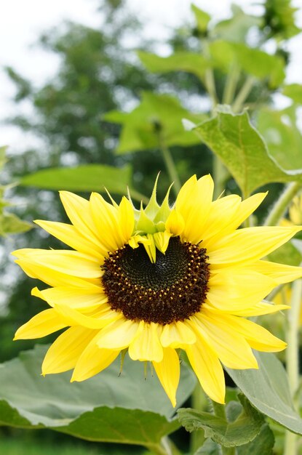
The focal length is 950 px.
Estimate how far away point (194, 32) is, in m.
1.269
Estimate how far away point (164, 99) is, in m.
1.240
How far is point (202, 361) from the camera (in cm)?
62.0
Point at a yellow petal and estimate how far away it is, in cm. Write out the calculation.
Location: (61, 262)
Endpoints: (12, 253), (101, 270)
Size in pixels = √((101 − 12)² + (270 − 253)²) = 91 px
Real size ≈ 6.1 cm
Depth = focal length × real size ÷ size in pixels = 950 × 6.1 ÷ 91 = 63.7 cm
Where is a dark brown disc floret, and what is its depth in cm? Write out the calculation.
Location: (157, 282)
Endpoints: (103, 286), (208, 278)
Size in pixels = √((208 − 103)² + (286 − 278)²) = 105 px
Real size ≈ 7.3 cm
Depth = focal length × real size ÷ size in pixels = 950 × 7.3 ÷ 105 = 66.0 cm
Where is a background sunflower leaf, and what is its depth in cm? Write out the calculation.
Location: (81, 179)
Endpoints: (22, 179), (131, 177)
Size in pixels = √((131 − 22)² + (179 − 177)²) = 109 px
Real size ≈ 13.3 cm
Depth = focal length × real size ÷ size in pixels = 950 × 13.3 ÷ 109 = 115.9 cm
